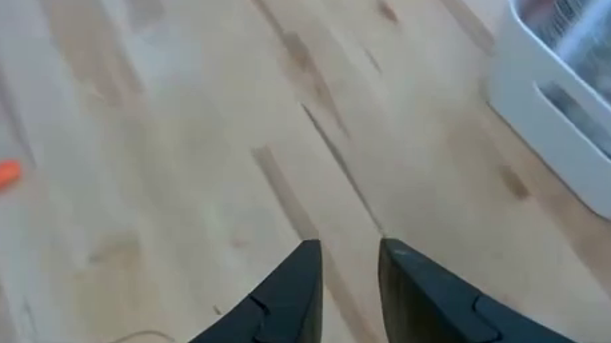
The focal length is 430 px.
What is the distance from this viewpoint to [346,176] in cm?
26.9

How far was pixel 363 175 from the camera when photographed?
26.8cm

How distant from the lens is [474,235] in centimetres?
24.9

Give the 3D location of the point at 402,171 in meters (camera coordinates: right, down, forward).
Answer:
(0.060, 0.000, 0.265)

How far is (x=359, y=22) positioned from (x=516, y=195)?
15.4cm

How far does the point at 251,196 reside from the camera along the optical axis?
272 mm

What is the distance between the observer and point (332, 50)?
298 millimetres

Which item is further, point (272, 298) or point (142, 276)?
point (142, 276)

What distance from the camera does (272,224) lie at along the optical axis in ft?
0.869

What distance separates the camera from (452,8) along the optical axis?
0.973 ft

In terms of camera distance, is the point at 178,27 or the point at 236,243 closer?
the point at 236,243

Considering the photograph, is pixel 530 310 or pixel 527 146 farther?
pixel 527 146

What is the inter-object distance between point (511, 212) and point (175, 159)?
211 millimetres

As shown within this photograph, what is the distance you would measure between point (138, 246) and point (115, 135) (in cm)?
7.9

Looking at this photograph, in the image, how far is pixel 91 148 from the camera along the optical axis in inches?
11.65

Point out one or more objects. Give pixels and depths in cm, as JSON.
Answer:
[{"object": "white bin", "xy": [599, 126], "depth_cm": 19.3}]

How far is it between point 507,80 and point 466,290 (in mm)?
196

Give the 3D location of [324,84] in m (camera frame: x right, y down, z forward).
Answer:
(0.013, -0.057, 0.290)
